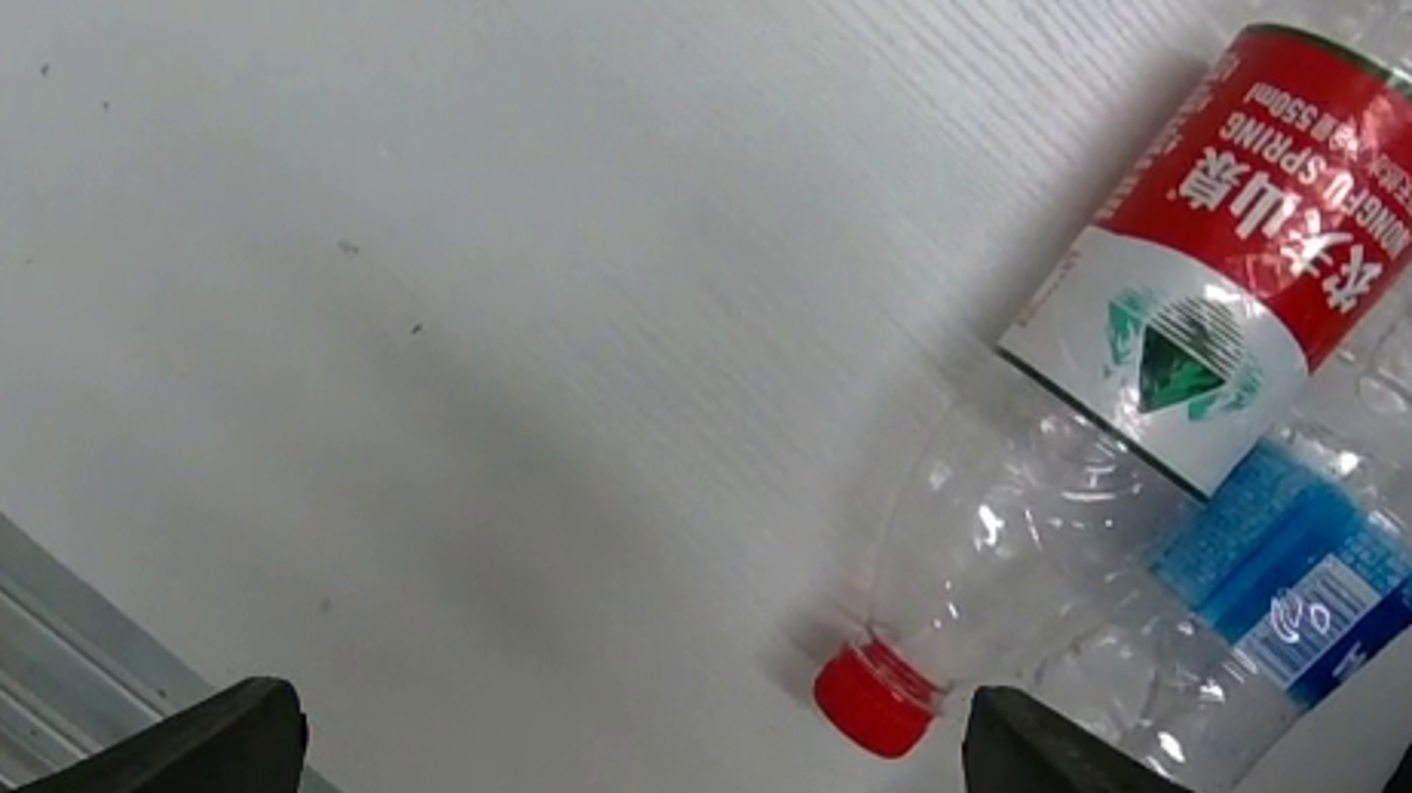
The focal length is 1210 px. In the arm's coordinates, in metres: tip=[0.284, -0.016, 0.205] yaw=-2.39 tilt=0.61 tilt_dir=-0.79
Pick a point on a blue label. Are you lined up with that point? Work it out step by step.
Blue label: at (1294, 577)
Going straight down, the gripper lands at: (673, 443)
Gap right in the picture ≈ 0.148 m
Gap up in the picture ≈ -0.020 m
Picture right, in the arm's axes = (cos(yaw), sin(yaw)) = (cos(-2.39), sin(-2.39)) = (-0.731, -0.683)
Picture up, in the arm's axes = (-sin(yaw), cos(yaw)) = (0.683, -0.731)
Move = gap right × picture right + gap up × picture up = 0.148 × (-0.731, -0.683) + (-0.020) × (0.683, -0.731) = (-0.122, -0.086) m
Goal = tip + move = (0.284, -0.016) + (-0.122, -0.086) = (0.162, -0.102) m
Length of the move = √((-0.122)² + (-0.086)²) = 0.149 m
Lined up (within 0.02 m)? 0.149 ≥ 0.02, so no
